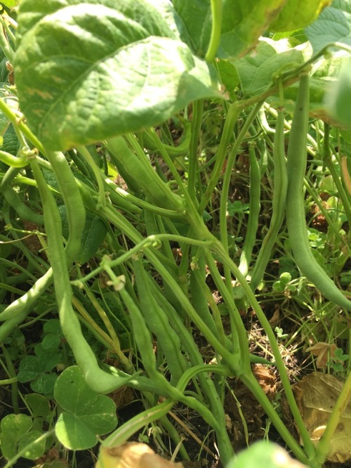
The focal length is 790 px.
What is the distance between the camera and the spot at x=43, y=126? about 36.3 cm
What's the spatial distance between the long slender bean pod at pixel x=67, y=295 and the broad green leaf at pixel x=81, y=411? about 7.0 cm
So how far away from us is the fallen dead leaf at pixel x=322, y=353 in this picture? about 55.3 cm
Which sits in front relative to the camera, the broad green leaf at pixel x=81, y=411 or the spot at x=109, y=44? the spot at x=109, y=44
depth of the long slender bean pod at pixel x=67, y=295 about 43.1 cm
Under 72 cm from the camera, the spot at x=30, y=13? yes
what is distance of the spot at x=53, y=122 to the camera about 36.1 cm
